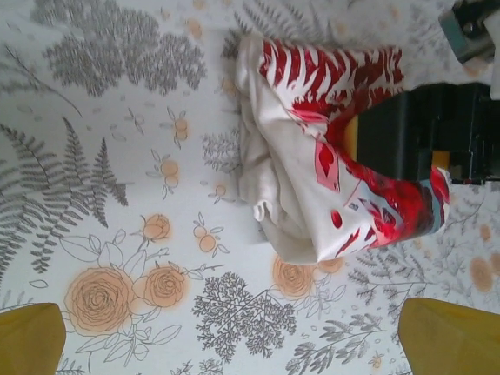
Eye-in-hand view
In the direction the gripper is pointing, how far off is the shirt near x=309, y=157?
Around 16.0 centimeters.
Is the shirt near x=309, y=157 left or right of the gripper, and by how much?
Right by 5.8 centimeters.
